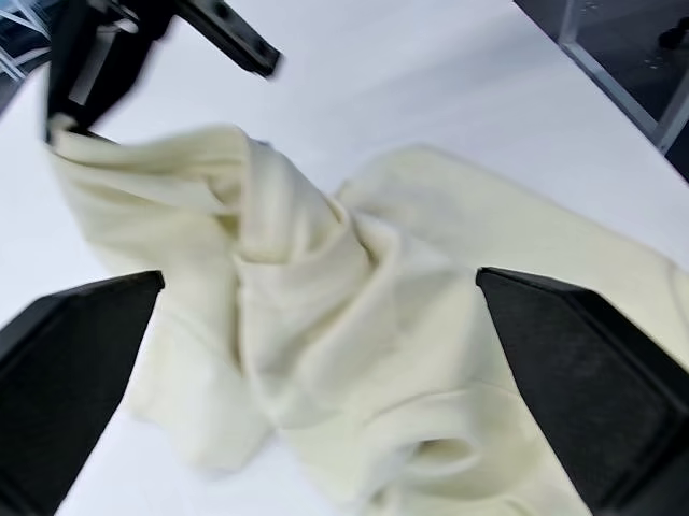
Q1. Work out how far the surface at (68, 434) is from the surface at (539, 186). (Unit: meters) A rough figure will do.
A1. 0.27

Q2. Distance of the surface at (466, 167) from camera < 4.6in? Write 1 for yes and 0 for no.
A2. 0

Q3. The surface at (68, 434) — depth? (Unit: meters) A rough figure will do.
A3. 0.06

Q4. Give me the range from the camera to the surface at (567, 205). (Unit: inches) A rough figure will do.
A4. 8

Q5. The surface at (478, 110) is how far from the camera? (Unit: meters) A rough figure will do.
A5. 0.29

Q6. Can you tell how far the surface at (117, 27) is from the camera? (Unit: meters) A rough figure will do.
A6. 0.13

